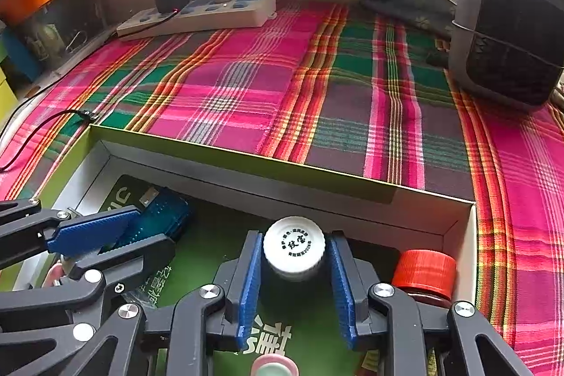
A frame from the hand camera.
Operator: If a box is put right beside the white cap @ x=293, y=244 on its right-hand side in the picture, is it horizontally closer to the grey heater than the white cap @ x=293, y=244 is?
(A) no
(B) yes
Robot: B
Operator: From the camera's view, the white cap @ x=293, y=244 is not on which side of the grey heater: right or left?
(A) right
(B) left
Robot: A
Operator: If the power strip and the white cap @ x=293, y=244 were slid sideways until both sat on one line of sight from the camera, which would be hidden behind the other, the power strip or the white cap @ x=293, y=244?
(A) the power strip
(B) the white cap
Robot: A
